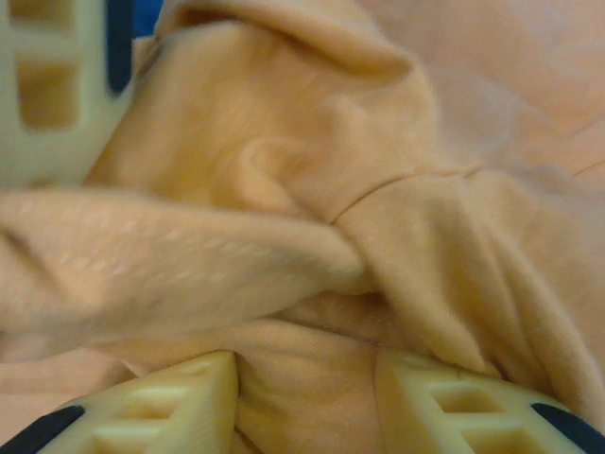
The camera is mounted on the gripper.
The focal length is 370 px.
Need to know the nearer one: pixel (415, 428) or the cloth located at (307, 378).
Pixel (415, 428)
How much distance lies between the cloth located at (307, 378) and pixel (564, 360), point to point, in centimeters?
5.1 centimeters
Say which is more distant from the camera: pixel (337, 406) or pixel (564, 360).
Pixel (337, 406)
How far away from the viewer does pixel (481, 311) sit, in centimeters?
7.2 centimeters
